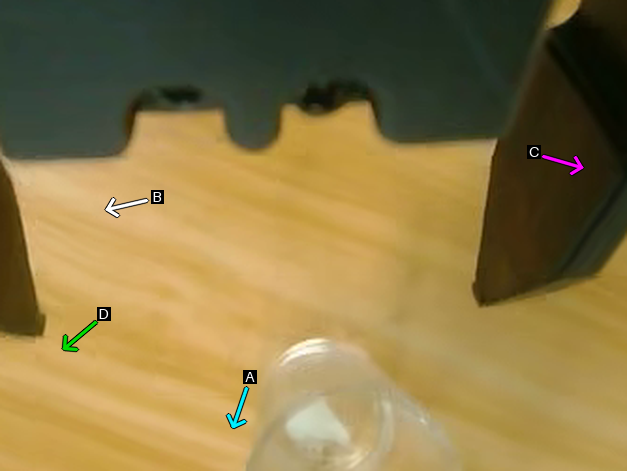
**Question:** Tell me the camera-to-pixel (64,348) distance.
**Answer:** 247 mm

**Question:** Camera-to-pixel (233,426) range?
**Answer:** 256 mm

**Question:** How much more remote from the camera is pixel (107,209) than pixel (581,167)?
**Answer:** 161 mm

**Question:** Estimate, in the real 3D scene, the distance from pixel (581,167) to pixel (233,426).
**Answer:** 210 mm

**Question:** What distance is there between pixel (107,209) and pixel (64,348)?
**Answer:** 68 mm

